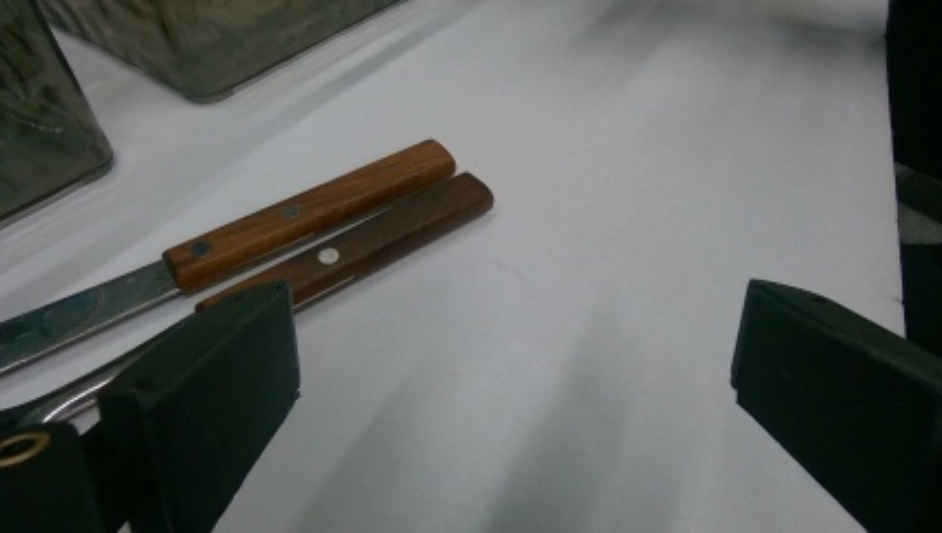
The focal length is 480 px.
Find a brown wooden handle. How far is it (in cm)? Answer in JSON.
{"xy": [216, 254], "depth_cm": 13.8}
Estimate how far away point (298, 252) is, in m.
0.152
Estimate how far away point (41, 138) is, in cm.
13.9
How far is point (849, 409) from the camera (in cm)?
6.6
